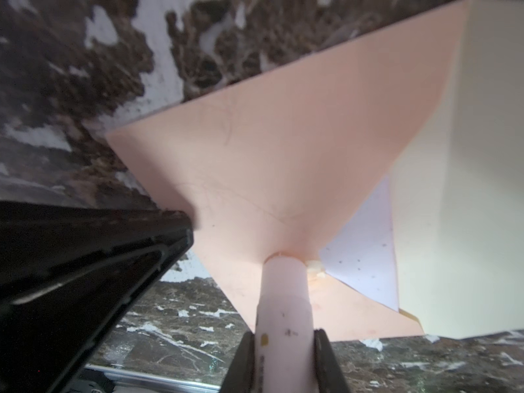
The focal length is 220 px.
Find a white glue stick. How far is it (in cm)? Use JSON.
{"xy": [285, 358], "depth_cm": 7.6}
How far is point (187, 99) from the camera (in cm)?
7.0
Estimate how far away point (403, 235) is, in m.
0.092
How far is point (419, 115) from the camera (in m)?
0.066
